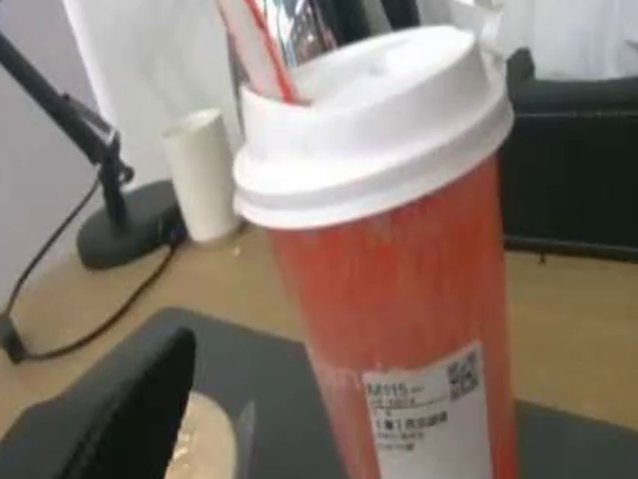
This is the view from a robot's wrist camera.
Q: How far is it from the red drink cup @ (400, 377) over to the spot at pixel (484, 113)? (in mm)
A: 64 mm
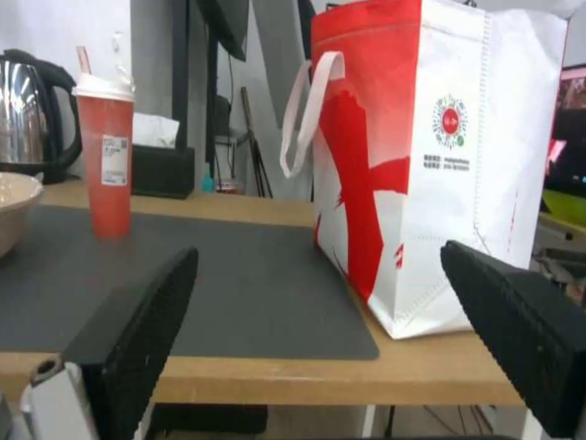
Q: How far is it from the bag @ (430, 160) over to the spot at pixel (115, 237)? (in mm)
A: 498 mm
